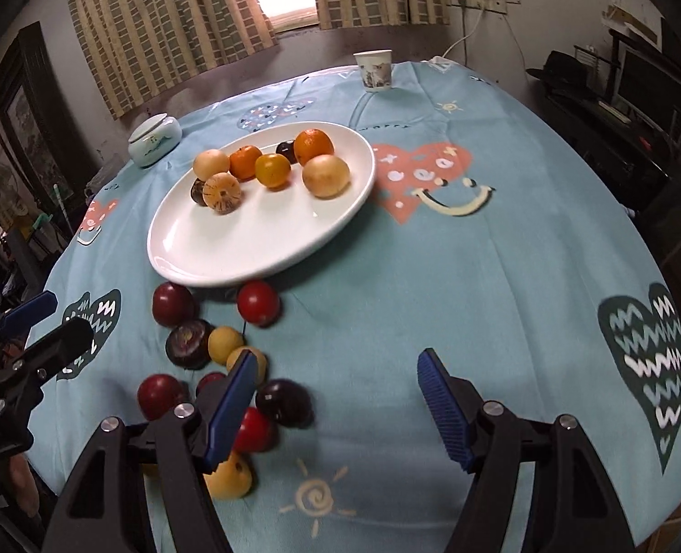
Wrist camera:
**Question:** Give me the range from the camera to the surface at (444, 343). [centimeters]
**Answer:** 16.9

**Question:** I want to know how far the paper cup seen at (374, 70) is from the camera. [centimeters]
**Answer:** 41.4

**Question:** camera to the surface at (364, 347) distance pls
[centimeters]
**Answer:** 17.9

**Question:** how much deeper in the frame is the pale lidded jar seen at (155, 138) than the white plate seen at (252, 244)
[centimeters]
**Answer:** 19.8

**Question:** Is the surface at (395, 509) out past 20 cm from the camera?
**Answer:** No.

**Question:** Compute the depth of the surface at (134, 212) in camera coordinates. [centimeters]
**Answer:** 36.6

